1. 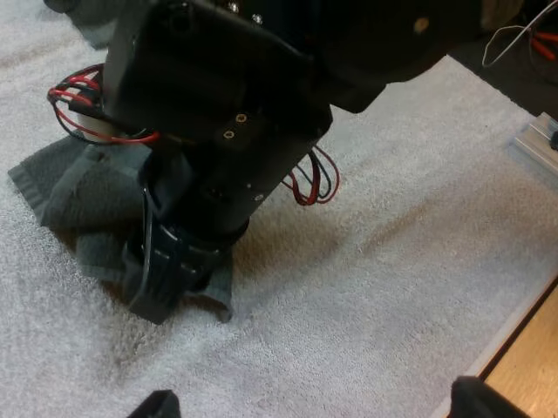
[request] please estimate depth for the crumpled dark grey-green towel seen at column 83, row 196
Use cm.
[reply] 35.0
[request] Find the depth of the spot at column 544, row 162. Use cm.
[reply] 50.7
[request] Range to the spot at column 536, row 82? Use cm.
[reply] 88.6
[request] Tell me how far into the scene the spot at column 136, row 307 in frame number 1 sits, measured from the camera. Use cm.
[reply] 31.0
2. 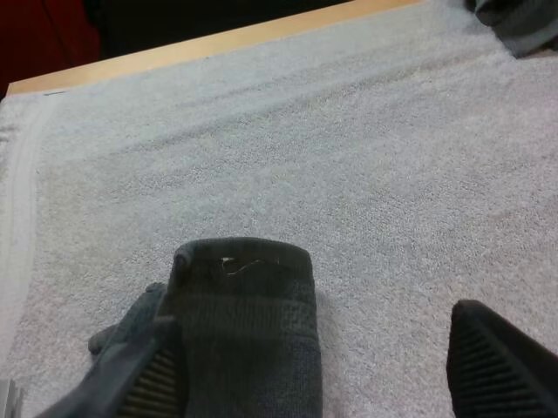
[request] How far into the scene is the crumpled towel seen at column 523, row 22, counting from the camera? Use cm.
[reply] 42.6
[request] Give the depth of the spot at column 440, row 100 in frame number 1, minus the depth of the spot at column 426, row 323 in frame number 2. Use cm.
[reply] 25.5
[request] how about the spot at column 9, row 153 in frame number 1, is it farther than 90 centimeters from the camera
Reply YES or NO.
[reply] NO.
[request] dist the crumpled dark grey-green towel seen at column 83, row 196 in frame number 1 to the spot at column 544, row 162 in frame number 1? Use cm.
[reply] 41.0
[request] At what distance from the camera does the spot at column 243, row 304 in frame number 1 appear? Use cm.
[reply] 37.3
